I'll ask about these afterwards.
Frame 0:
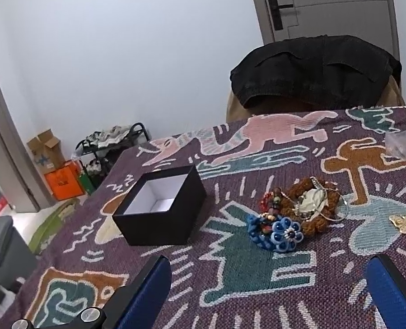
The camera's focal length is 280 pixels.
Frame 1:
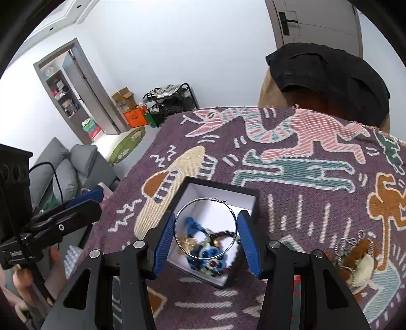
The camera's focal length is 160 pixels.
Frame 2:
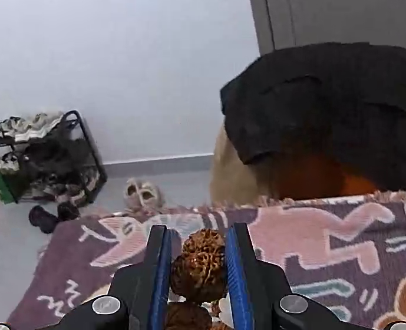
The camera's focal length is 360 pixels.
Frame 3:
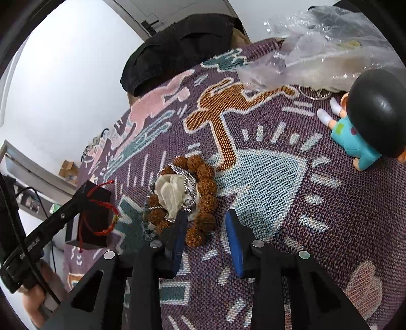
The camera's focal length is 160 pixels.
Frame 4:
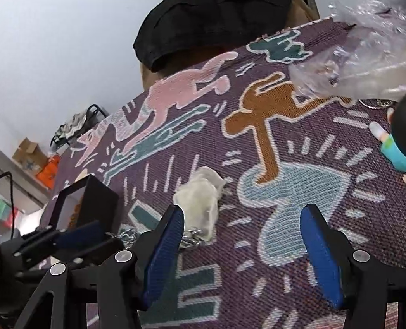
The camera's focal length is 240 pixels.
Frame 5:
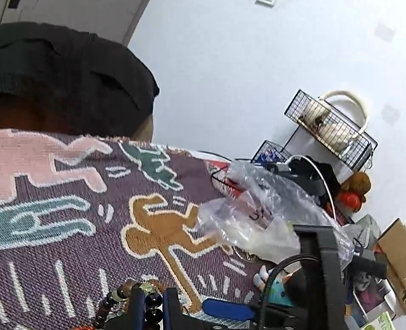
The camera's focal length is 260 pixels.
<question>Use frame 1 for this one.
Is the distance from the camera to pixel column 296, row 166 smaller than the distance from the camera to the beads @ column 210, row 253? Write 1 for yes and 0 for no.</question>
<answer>0</answer>
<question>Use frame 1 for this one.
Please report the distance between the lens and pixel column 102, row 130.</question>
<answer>2.91 m</answer>
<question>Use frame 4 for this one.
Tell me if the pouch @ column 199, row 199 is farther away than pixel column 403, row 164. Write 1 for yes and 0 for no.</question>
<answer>1</answer>
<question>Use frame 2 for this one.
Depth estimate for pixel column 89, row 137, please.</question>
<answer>2.06 m</answer>
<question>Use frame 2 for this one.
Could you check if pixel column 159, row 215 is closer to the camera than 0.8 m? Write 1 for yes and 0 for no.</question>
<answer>1</answer>
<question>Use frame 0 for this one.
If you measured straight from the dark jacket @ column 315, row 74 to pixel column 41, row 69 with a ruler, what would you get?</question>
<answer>2.41 m</answer>
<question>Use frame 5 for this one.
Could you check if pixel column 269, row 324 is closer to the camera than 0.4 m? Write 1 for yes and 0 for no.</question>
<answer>1</answer>
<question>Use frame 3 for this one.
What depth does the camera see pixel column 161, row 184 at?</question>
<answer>0.17 m</answer>
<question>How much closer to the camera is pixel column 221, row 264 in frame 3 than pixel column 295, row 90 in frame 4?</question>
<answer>0.17 m</answer>
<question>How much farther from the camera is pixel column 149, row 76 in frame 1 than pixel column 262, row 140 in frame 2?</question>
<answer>1.00 m</answer>
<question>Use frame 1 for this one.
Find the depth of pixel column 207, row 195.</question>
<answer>0.24 m</answer>
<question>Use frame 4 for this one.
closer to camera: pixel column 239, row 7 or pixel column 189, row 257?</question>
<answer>pixel column 189, row 257</answer>
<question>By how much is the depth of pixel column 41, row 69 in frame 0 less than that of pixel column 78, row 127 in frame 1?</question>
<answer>0.33 m</answer>
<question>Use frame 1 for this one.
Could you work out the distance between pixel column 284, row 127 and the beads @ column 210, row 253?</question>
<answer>0.29 m</answer>
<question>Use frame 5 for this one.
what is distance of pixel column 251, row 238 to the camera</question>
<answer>0.35 m</answer>
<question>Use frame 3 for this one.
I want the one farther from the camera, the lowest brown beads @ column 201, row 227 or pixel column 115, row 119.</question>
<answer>pixel column 115, row 119</answer>
